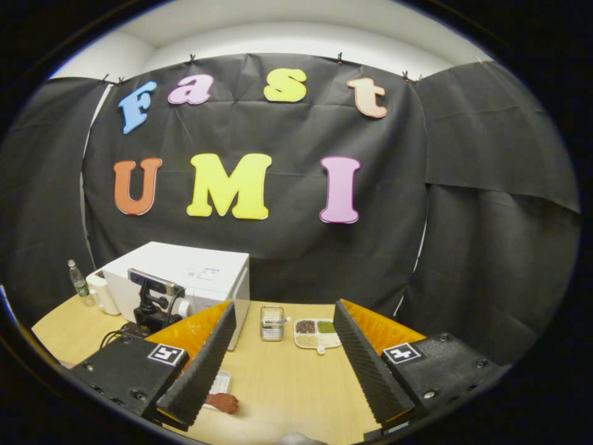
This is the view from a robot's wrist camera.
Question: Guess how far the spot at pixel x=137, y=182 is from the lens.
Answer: 692 mm

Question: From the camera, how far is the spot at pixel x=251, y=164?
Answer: 757 mm

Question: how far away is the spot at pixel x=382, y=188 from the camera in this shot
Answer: 771 mm

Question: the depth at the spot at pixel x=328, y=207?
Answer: 781 mm

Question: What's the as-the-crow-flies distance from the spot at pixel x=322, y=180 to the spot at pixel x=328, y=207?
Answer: 125 mm

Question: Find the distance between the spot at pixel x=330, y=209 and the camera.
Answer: 782 mm

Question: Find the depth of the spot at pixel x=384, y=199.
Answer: 780 mm

